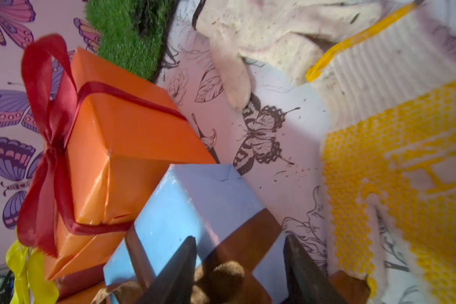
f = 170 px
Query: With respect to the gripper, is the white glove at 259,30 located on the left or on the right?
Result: right
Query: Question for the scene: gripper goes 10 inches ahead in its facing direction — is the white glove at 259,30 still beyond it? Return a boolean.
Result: false
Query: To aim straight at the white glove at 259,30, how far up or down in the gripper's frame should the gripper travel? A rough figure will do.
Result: 4 inches up
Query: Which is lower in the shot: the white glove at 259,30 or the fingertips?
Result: the fingertips
